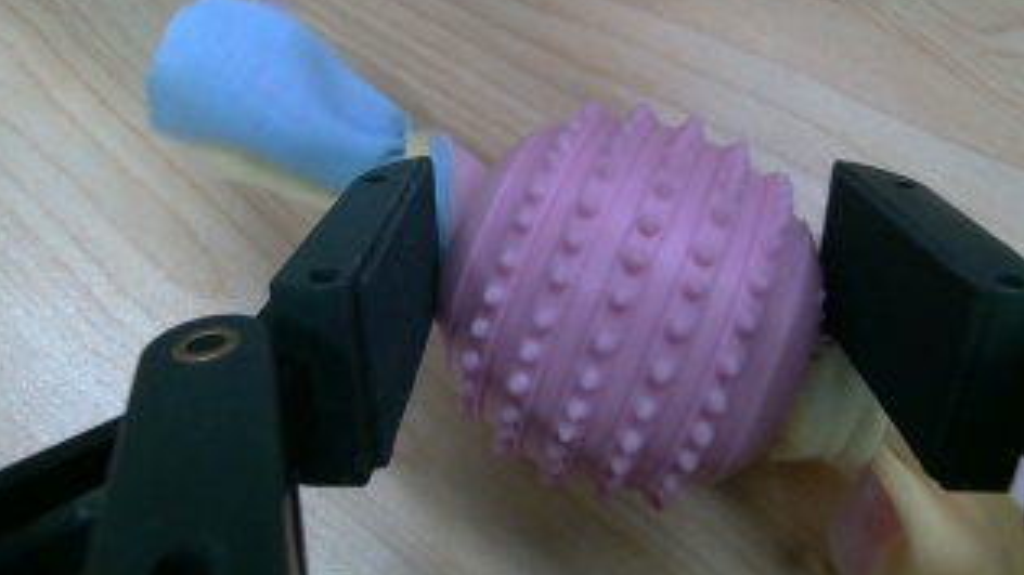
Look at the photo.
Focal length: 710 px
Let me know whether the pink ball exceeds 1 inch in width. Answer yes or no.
Yes

